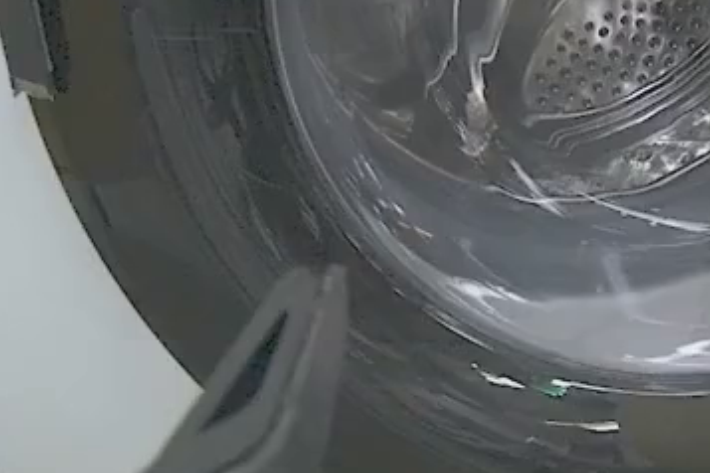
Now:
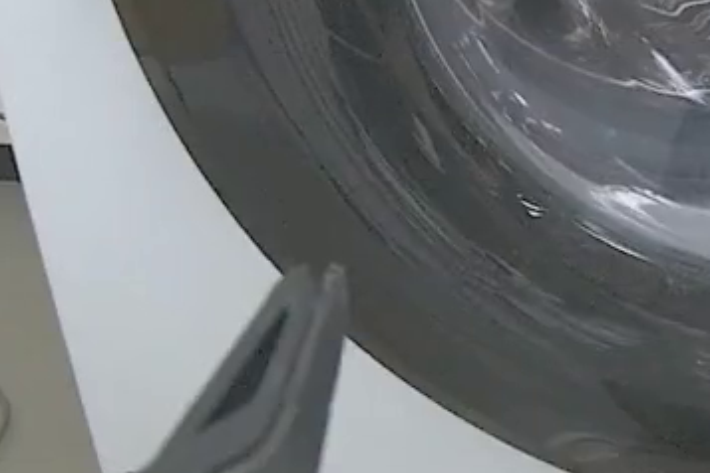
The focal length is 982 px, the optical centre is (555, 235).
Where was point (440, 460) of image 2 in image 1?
out of view
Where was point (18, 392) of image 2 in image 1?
out of view
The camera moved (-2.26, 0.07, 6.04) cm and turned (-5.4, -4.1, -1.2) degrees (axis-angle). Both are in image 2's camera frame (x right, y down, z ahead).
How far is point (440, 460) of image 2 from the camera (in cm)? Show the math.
Match in image 1: out of view, so can't triangulate
Estimated depth ≈ 53.6 cm
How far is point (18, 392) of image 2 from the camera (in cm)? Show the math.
Match in image 1: out of view, so can't triangulate
Estimated depth ≈ 78.7 cm
